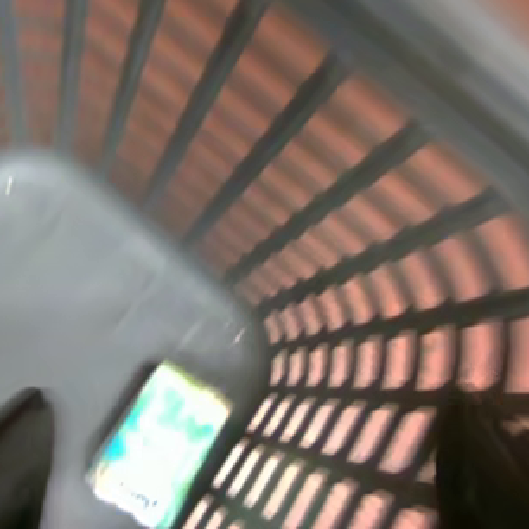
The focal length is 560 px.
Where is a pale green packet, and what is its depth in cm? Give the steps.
Position in the image: (159, 443)
Endpoints: (122, 422), (198, 469)
Size in the image = √((198 − 122)² + (469 − 422)²) = 89 px
True size ≈ 5.2 cm
Distance from the camera = focal length × true size / size in the image = 560 × 5.2 / 89 = 32.7 cm
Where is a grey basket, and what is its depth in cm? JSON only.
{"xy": [235, 68], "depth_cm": 21.1}
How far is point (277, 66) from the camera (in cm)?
19.8
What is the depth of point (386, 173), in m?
0.206
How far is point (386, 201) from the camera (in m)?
0.217
